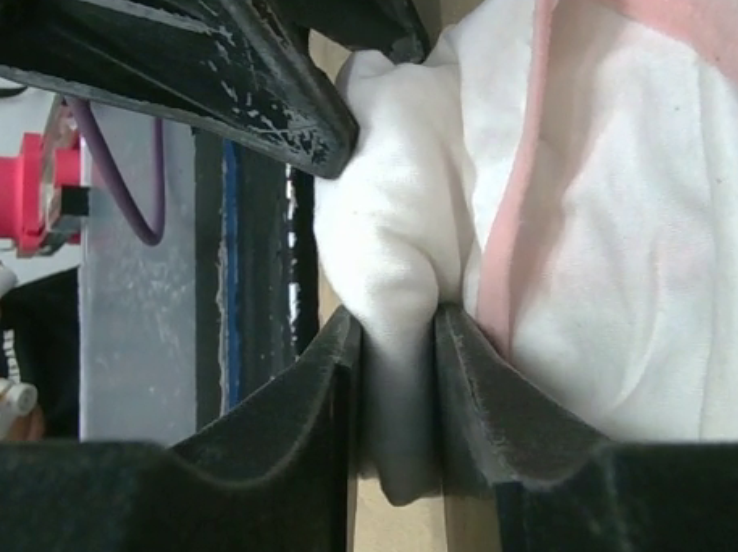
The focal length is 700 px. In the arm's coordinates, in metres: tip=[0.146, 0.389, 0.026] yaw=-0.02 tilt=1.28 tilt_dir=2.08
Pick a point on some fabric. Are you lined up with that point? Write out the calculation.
Fabric: at (685, 178)
Spot straight below the gripper: (437, 316)
Error right in the image ~ 0.062 m
Error up in the image ~ 0.022 m
Image right, in the arm's axes = (cos(yaw), sin(yaw)) = (cos(-0.02), sin(-0.02)) = (1.000, -0.020)
Image up, in the arm's axes = (-sin(yaw), cos(yaw)) = (0.020, 1.000)
Move = error right * image right + error up * image up = 0.062 * (1.000, -0.020) + 0.022 * (0.020, 1.000) = (0.062, 0.021) m
New position = tip + move = (0.146, 0.389) + (0.062, 0.021) = (0.208, 0.410) m
Distance to move = sqrt(0.062**2 + 0.021**2) = 0.065 m
Lined up (within 0.02 m)? 0.065 >= 0.02, so no
